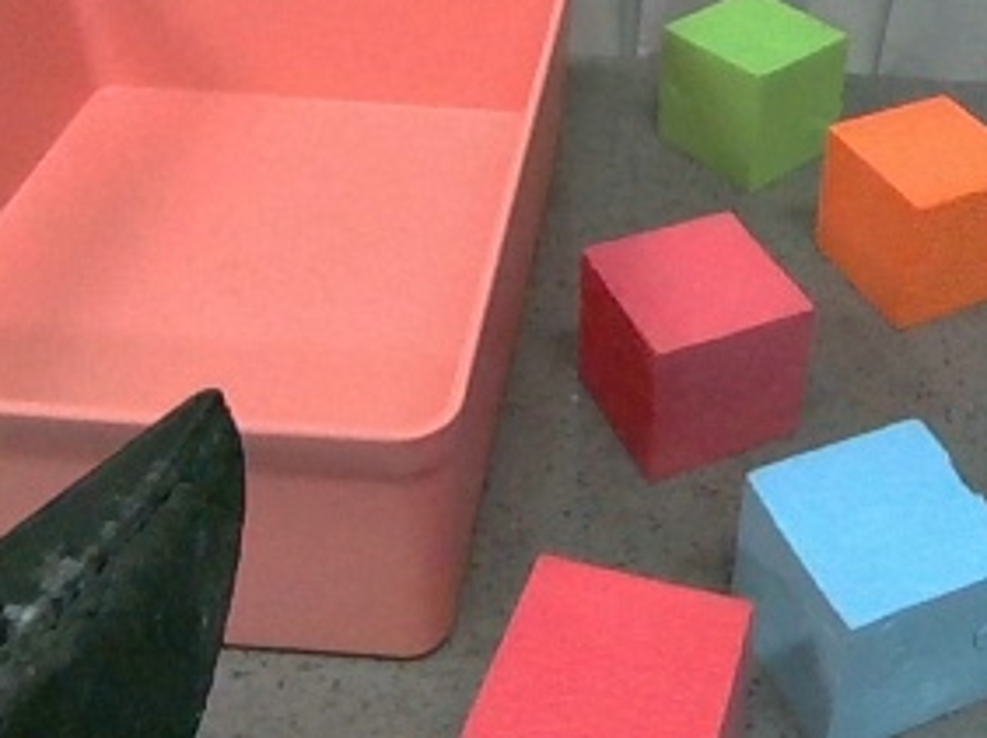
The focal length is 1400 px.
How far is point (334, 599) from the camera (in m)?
0.39
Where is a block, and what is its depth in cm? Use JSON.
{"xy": [607, 711], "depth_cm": 33.1}
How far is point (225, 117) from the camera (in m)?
0.64
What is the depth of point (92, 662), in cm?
7.8
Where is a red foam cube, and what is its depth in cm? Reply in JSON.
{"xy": [694, 320], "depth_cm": 45.3}
